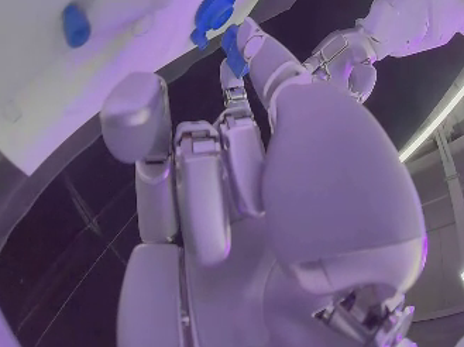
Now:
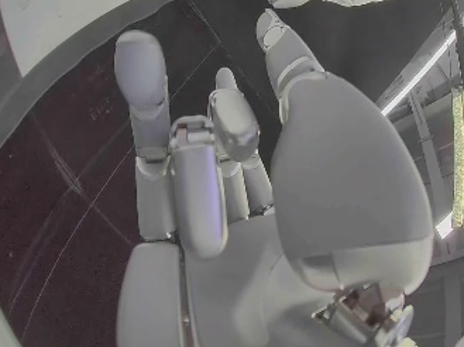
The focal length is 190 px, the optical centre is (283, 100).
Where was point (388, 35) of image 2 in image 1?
[419, 77]
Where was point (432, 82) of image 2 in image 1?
[458, 116]
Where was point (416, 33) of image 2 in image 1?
[447, 72]
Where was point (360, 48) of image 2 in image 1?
[391, 92]
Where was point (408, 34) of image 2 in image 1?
[438, 74]
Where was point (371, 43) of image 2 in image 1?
[402, 85]
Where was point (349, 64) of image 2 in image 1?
[379, 108]
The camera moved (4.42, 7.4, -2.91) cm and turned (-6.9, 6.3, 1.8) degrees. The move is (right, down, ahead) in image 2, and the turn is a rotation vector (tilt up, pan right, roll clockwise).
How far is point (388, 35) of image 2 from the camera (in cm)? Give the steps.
Same point in image 1: (419, 77)
Lens distortion: too large to triangulate
Estimated depth ≈ 111.4 cm
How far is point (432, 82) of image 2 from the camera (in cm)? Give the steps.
Same point in image 1: (458, 116)
Lens distortion: too large to triangulate
Estimated depth ≈ 283.8 cm
